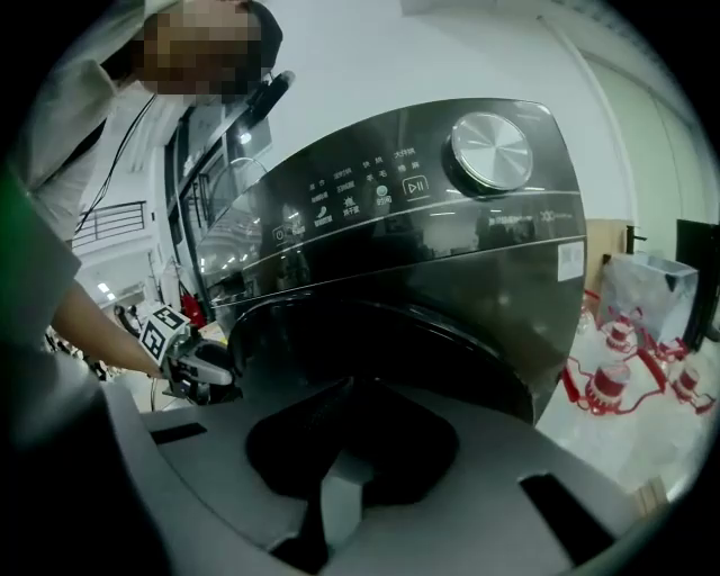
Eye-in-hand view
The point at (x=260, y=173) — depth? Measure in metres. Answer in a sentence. Seen from the camera, the point at (x=260, y=173) lies at a depth of 1.37m.
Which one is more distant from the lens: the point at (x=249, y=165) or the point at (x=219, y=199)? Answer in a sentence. Comparing how far the point at (x=249, y=165) and the point at (x=219, y=199) are from the camera, the farther is the point at (x=219, y=199).
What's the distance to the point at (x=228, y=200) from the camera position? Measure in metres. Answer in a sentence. The point at (x=228, y=200) is at a depth of 1.57m.
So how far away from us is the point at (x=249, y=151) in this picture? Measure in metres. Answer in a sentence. The distance between the lens and the point at (x=249, y=151) is 1.35m.
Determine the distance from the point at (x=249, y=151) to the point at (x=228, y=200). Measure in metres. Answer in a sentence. The direct distance between the point at (x=249, y=151) and the point at (x=228, y=200) works out to 0.61m.
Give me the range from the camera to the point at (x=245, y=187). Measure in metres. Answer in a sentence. From the lens, the point at (x=245, y=187) is about 1.48m away.
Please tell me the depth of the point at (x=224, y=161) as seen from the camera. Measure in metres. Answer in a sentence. The point at (x=224, y=161) has a depth from the camera of 1.40m.
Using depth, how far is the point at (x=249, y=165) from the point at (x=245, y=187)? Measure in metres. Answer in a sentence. The 3D distance between the point at (x=249, y=165) and the point at (x=245, y=187) comes to 0.24m.
